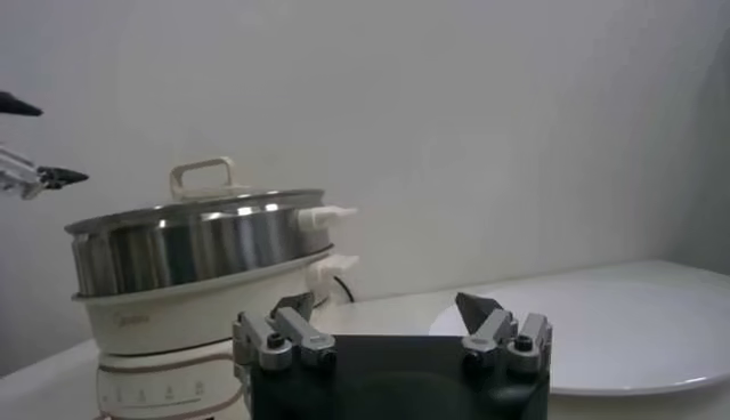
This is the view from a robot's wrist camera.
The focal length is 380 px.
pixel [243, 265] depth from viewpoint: 0.35 m.
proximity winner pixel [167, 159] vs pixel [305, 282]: Pixel [305, 282].
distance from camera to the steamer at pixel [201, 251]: 0.34 m.
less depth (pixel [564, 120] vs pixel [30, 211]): Pixel [564, 120].
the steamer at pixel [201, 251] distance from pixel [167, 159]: 0.57 m.
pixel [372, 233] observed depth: 0.76 m.
